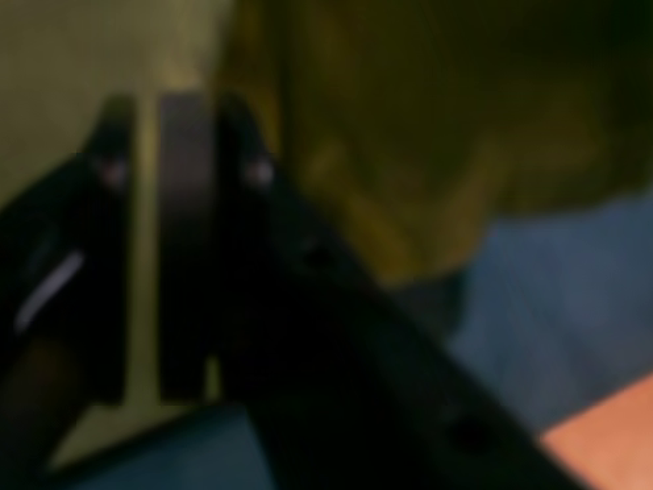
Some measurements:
depth from camera for point column 192, row 236
9.8 centimeters
I want to know how far point column 340, row 163 is from the camera.
17.2 centimeters
Find the distance between point column 608, row 116 and the camera.
19.2 centimeters
What distance separates point column 504, row 252 from the camera?
19.9 centimeters
Give me the depth of point column 395, row 217.
18.1 centimeters
How far off is point column 385, row 104 from whoever took this picture?
17.5 centimeters
